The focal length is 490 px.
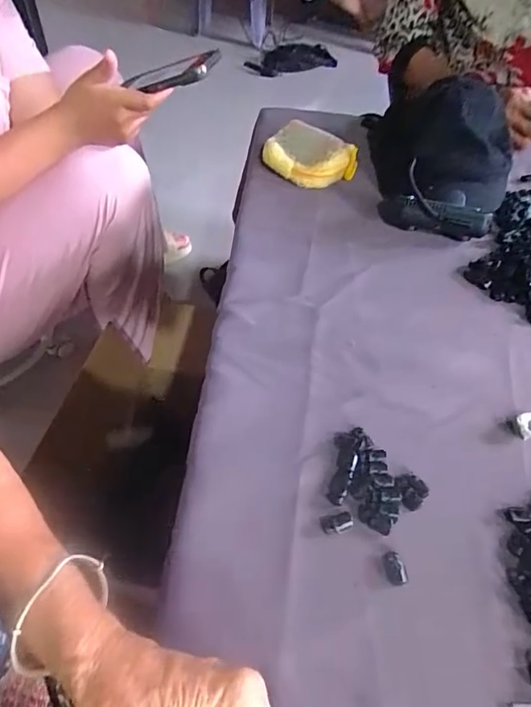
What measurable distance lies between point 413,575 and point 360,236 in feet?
1.190

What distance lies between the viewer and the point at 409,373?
1.422ft

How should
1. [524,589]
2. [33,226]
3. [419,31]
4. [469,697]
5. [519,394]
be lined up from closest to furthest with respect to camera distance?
[469,697], [524,589], [519,394], [33,226], [419,31]

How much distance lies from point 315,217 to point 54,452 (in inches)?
17.58

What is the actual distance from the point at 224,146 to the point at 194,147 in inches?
4.09

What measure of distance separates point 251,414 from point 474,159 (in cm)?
39.1

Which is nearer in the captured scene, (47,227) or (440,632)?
(440,632)

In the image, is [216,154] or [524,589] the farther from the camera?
[216,154]

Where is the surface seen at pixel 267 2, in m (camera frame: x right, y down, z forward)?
(0.008, -1.385, 1.943)

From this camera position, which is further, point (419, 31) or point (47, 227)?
point (419, 31)

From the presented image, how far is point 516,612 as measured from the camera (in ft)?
1.028

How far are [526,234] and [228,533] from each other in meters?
0.447

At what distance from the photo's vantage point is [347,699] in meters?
0.281

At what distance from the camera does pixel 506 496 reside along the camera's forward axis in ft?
1.194

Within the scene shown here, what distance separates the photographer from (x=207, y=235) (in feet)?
4.899

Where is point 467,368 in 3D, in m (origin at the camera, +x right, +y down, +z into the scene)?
(0.181, 0.013, 0.441)

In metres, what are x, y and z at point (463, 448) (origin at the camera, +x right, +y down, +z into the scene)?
(0.156, 0.075, 0.388)

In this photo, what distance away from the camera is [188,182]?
5.040 feet

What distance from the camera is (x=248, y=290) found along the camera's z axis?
0.493 meters

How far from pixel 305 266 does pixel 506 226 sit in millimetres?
242

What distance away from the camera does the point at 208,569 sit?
1.067 ft

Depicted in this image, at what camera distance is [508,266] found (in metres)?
0.503

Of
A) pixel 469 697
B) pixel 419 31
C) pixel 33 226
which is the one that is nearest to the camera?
pixel 469 697
